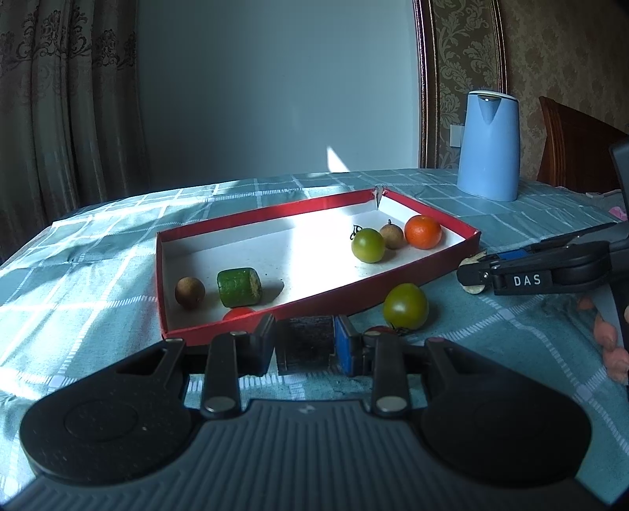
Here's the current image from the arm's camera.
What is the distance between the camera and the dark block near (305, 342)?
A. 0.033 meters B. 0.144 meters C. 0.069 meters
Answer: B.
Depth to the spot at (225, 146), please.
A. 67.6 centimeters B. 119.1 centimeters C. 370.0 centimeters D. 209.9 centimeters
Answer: B.
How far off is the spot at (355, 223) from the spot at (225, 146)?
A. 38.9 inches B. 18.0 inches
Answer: A.
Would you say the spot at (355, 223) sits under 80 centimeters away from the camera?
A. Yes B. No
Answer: A.
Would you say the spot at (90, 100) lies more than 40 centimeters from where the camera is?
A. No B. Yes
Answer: B.
